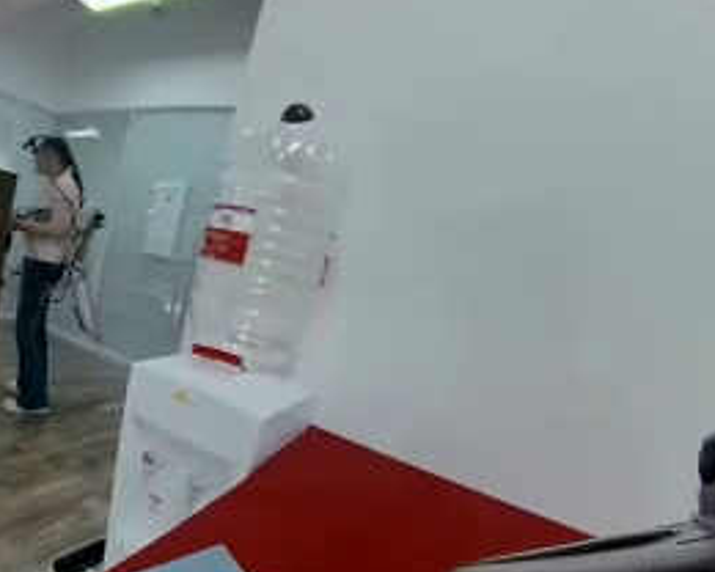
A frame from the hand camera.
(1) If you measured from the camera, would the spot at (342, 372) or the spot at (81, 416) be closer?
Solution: spot at (342, 372)
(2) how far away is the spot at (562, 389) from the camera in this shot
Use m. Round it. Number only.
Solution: 0.80
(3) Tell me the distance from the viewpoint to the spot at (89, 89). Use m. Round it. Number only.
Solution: 3.82
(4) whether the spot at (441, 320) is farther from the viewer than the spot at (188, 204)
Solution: no
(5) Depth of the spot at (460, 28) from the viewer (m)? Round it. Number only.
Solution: 0.92
